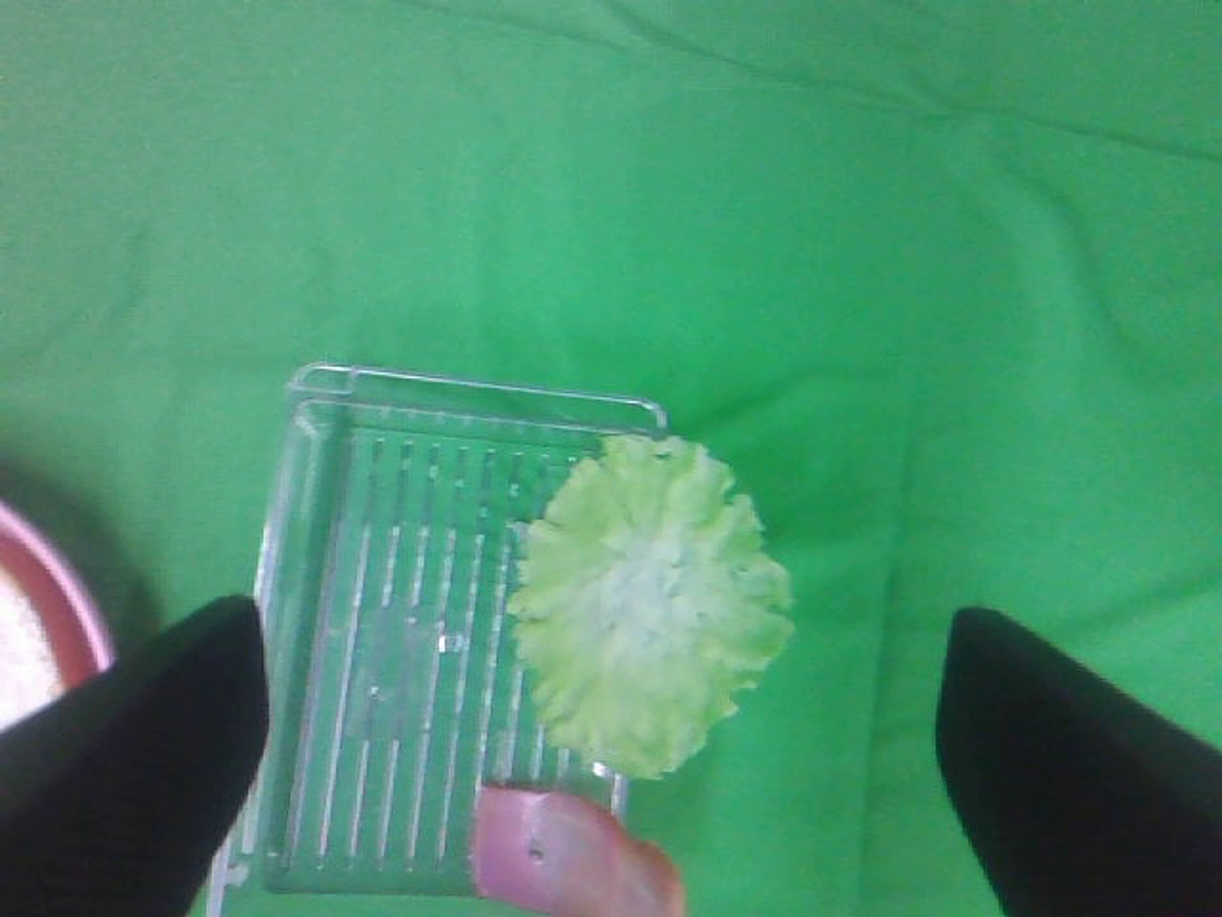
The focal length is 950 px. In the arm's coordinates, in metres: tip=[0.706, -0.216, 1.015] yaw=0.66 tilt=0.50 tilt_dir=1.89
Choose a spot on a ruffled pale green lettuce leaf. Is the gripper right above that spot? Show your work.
Ruffled pale green lettuce leaf: pixel (652, 593)
Spot straight below the gripper: (474, 575)
Error right in the image ≈ 0.058 m
Error up in the image ≈ -0.004 m
Image right, in the arm's axes = (cos(yaw), sin(yaw)) = (cos(0.66), sin(0.66)) = (0.790, 0.613)
Image up, in the arm's axes = (-sin(yaw), cos(yaw)) = (-0.613, 0.790)
Move = error right × image right + error up × image up = 0.058 × (0.790, 0.613) + (-0.004) × (-0.613, 0.790) = (0.048, 0.032) m
New position = tip + move = (0.706, -0.216) + (0.048, 0.032) = (0.754, -0.184) m
Length of the move = √(0.048² + 0.032²) = 0.058 m
Lined up (within 0.02 m)? 0.058 ≥ 0.02, so no
